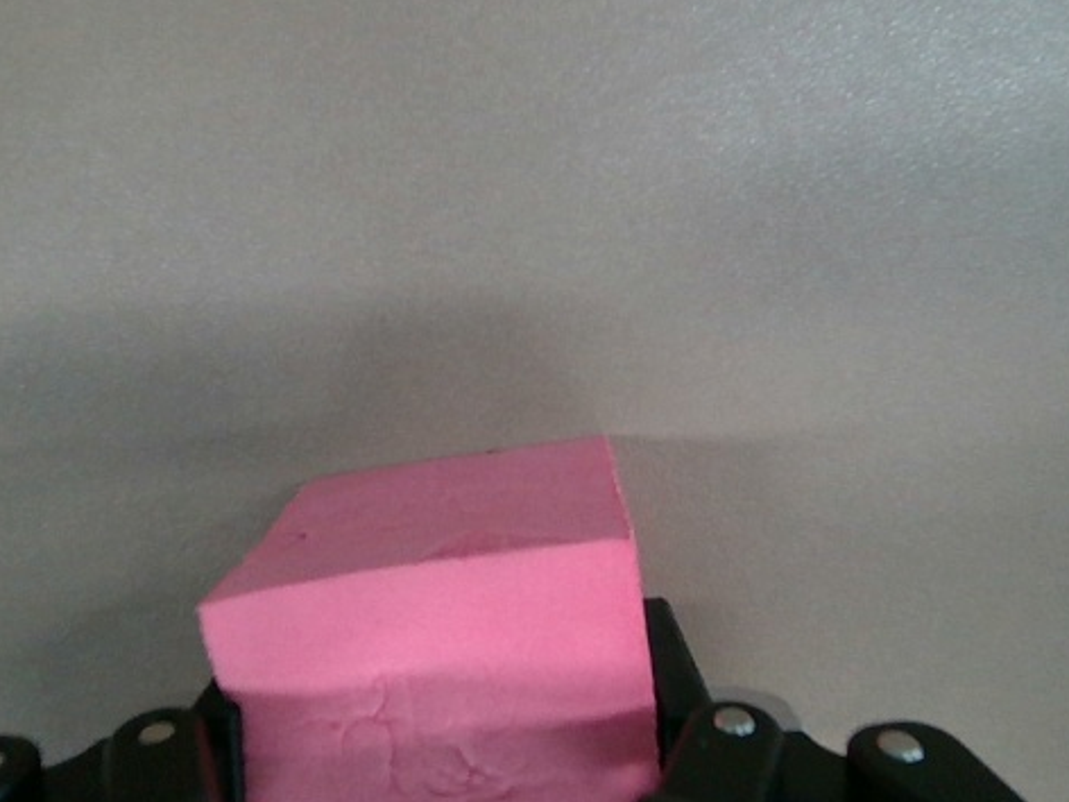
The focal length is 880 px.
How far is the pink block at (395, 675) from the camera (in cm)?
12.2
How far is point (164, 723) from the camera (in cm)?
11.3
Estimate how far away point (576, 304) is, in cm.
16.7
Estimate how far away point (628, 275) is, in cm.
16.6
